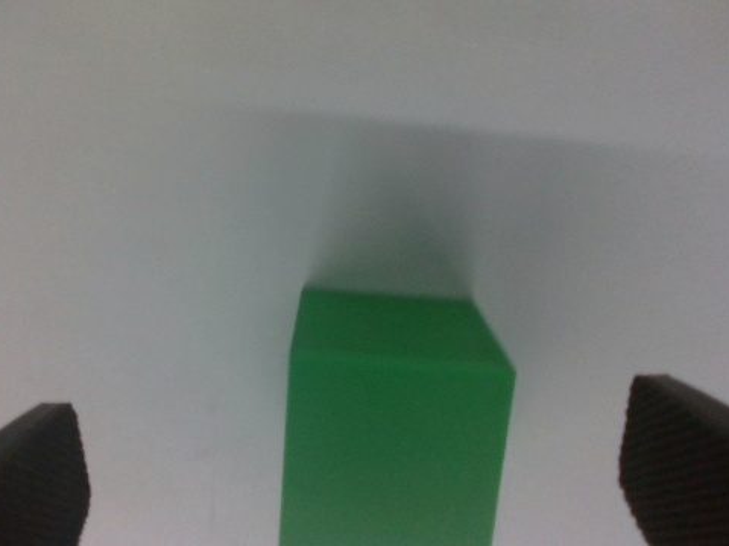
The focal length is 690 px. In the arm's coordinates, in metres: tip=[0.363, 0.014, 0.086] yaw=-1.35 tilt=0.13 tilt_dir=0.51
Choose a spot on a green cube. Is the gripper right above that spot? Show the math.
Green cube: at (401, 372)
Spot straight below the gripper: (350, 372)
Gap right in the picture ≈ 0.011 m
Gap up in the picture ≈ 0.000 m
Picture right, in the arm's axes = (cos(yaw), sin(yaw)) = (cos(-1.35), sin(-1.35)) = (0.219, -0.976)
Picture up, in the arm's axes = (-sin(yaw), cos(yaw)) = (0.976, 0.219)
Move = gap right × picture right + gap up × picture up = 0.011 × (0.219, -0.976) + 0.000 × (0.976, 0.219) = (0.002, -0.011) m
Goal = tip + move = (0.363, 0.014) + (0.002, -0.011) = (0.365, 0.003) m
Distance to move = √(0.002² + (-0.011)²) = 0.011 m
Lined up (within 0.02 m)? 0.011 < 0.02, so yes
